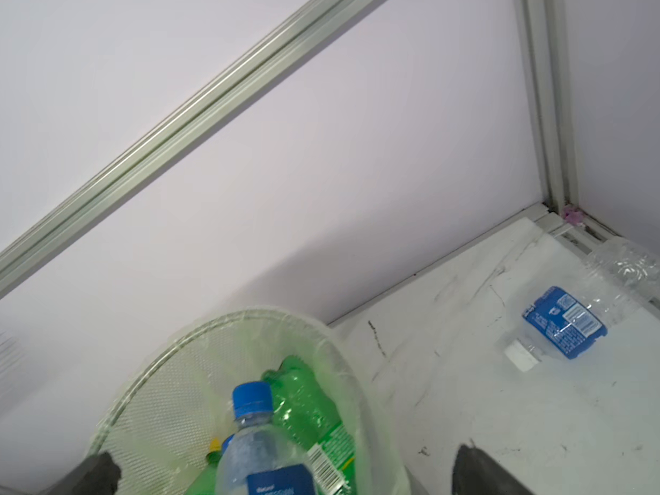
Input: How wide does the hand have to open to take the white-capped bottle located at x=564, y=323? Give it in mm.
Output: I'd estimate 93 mm.
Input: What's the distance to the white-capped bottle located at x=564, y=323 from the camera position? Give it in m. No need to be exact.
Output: Maybe 0.40 m.
